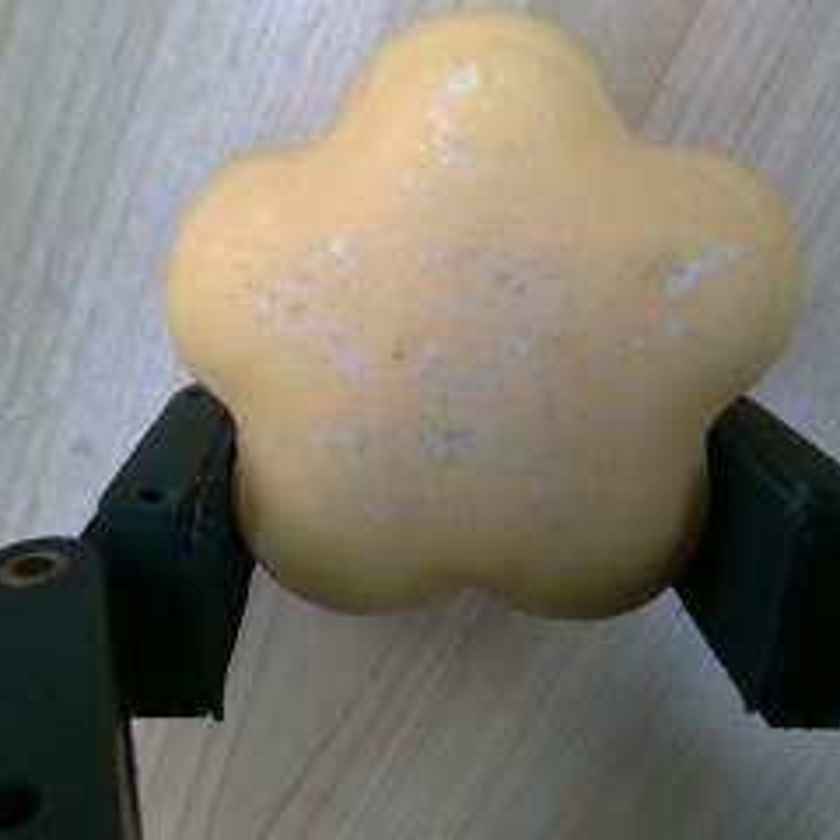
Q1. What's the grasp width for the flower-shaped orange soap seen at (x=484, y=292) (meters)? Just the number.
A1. 0.060

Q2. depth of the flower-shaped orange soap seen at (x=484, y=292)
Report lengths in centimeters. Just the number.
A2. 7.0

